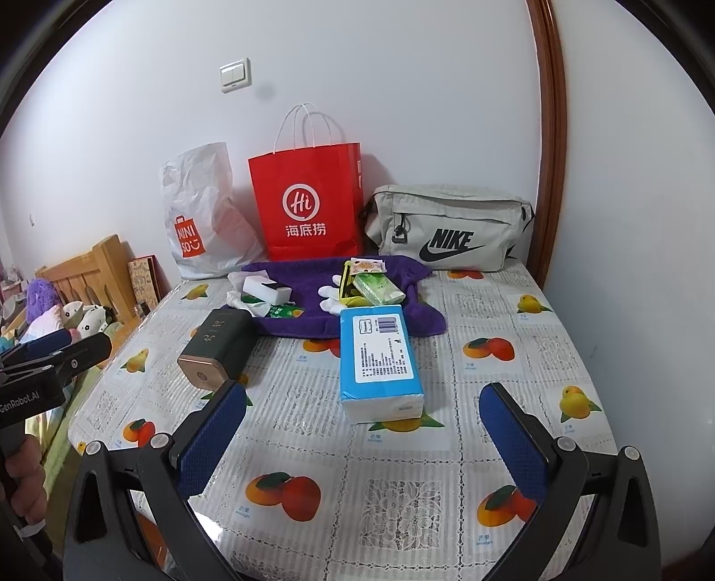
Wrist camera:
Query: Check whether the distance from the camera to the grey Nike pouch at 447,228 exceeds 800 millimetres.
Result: No.
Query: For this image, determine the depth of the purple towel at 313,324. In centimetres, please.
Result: 42.0 centimetres.
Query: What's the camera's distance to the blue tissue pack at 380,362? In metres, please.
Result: 0.313 metres.
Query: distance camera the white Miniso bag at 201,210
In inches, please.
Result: 19.9 inches.
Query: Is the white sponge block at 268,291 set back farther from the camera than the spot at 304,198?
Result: No.
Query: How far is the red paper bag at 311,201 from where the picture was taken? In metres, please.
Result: 0.558 metres.
